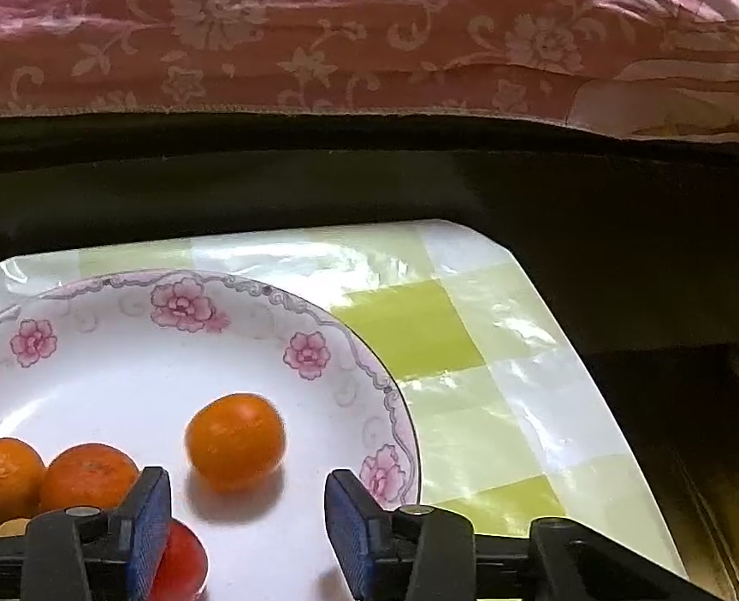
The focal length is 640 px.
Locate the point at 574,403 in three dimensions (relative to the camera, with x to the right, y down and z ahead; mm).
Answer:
(85, 40, 247)

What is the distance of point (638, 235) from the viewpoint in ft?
1.21

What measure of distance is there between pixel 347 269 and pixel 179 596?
17.7cm

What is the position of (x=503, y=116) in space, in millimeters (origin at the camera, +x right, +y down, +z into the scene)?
(70, -92, 309)

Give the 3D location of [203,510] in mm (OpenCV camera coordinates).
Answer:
(-52, 68, 192)

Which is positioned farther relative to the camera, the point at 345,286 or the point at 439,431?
the point at 345,286

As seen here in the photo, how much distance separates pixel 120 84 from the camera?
0.27 m

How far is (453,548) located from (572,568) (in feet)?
0.06

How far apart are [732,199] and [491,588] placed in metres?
0.37

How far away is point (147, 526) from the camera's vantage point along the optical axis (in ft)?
0.36

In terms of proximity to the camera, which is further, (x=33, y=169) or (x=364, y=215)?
(x=364, y=215)

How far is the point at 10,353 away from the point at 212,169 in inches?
5.13

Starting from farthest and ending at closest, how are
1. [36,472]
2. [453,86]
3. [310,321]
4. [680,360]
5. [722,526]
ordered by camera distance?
[680,360], [722,526], [453,86], [310,321], [36,472]

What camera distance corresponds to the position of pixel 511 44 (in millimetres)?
295

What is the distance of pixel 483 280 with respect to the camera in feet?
0.98

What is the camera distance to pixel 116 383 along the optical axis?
0.752 ft

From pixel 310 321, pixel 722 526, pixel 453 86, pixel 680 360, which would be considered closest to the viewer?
pixel 310 321

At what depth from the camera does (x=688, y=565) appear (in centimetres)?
48.0

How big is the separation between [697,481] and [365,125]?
1.613 ft

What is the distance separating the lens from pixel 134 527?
0.326 ft

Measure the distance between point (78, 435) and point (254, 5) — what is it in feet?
0.66

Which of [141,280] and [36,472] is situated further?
[141,280]

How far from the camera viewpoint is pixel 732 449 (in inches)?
23.34
